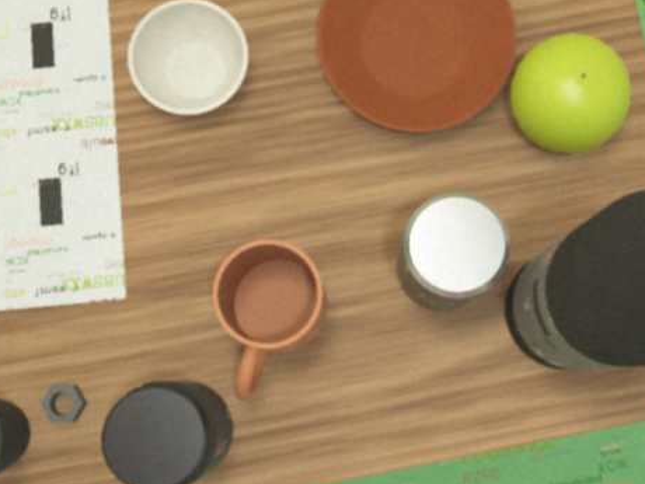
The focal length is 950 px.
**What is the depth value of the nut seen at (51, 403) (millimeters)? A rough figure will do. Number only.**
688

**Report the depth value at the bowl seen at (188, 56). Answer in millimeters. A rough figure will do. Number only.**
727

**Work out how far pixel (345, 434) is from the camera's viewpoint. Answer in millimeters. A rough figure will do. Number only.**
686

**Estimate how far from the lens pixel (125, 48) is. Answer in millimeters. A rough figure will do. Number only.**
734

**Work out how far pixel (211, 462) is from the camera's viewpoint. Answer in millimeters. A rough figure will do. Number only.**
607

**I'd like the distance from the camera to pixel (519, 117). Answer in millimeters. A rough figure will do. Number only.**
671

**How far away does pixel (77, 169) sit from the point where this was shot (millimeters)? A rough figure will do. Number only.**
721

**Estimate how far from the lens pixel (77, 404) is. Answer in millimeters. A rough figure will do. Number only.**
683

